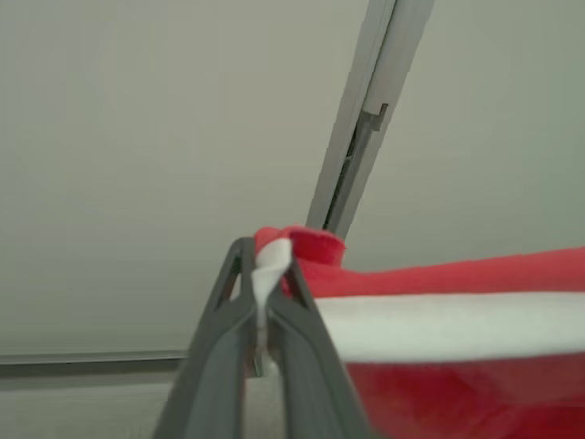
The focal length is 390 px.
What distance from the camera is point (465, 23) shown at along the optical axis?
42.8 cm

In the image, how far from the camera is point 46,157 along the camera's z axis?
35.3 centimetres

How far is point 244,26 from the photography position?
0.346m

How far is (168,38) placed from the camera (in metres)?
0.332

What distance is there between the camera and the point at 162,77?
1.136 feet

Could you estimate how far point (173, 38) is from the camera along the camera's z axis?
333mm

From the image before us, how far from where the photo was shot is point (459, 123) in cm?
47.5

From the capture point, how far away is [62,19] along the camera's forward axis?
0.300 metres
